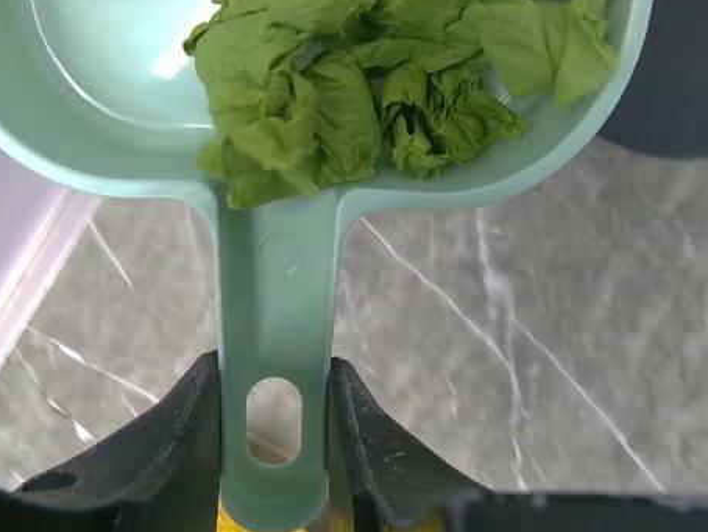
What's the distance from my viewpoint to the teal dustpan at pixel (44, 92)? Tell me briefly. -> Estimated at 13.5 cm.
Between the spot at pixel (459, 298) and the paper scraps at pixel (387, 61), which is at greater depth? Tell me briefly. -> The spot at pixel (459, 298) is the farther one.
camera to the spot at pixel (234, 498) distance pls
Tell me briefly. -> I'd say 14.1 cm.
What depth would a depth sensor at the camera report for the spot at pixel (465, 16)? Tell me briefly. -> I'd say 12.8 cm.
